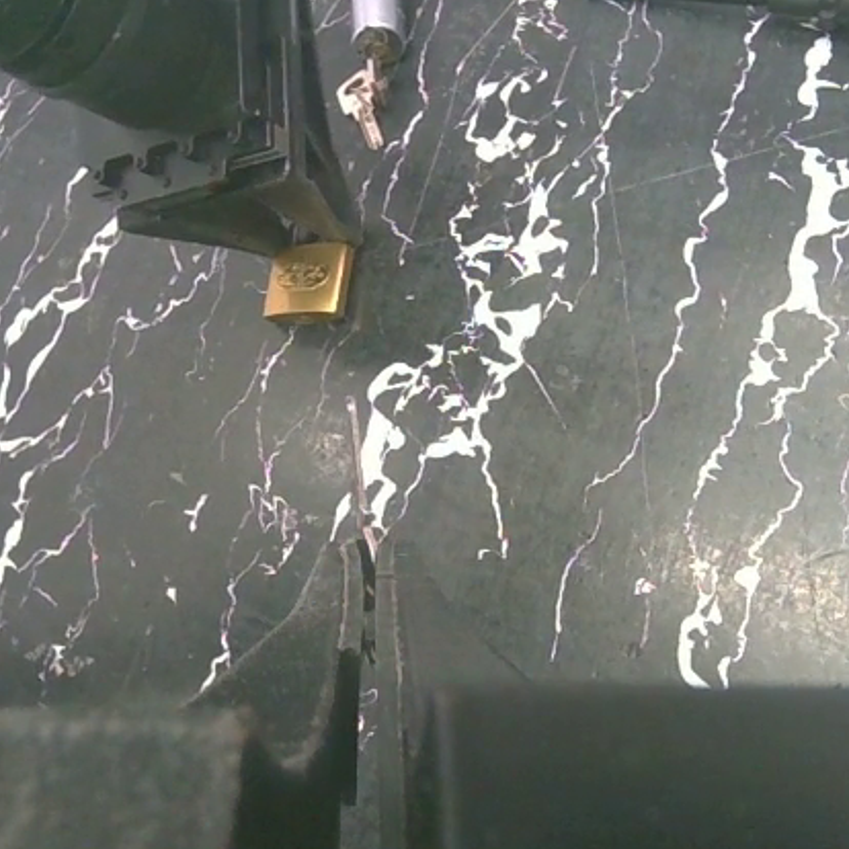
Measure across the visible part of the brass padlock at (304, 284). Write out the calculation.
Physical span ≈ 3.4 cm
Edges: (269, 284), (347, 284)
Span in the image = 347 - 269 = 78 px
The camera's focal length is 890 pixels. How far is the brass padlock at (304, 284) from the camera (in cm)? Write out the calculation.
Depth = focal length * physical span / span in the image = 890 * 3.4 / 78 = 38.8 cm
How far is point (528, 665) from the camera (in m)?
0.298
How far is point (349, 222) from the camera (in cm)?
36.6
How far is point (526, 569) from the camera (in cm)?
30.8
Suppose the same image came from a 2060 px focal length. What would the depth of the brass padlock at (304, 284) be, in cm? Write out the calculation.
Depth = focal length * physical span / span in the image = 2060 * 3.4 / 78 = 89.8 cm
